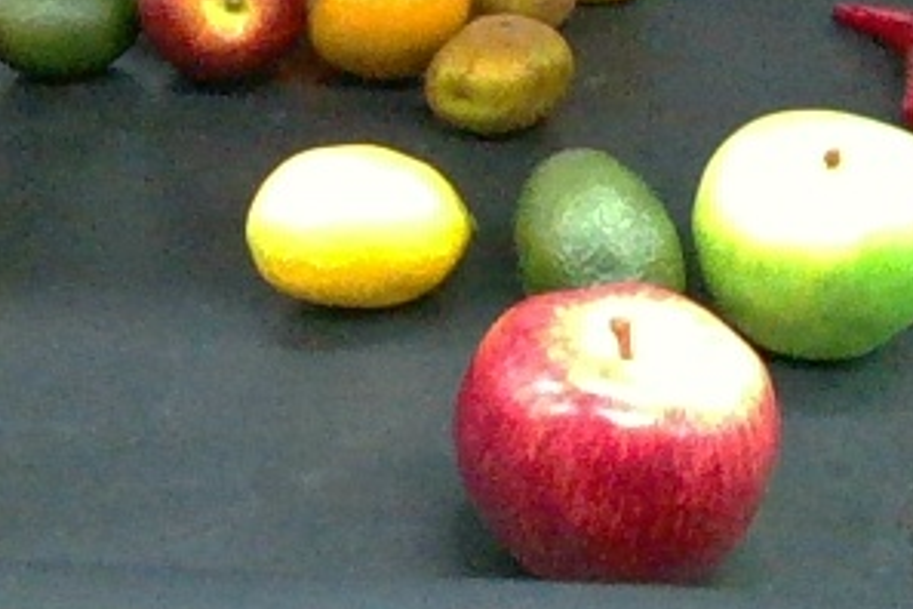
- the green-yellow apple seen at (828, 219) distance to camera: 40 cm
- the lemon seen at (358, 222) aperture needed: 8 cm
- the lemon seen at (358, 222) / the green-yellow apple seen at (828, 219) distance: 16 cm
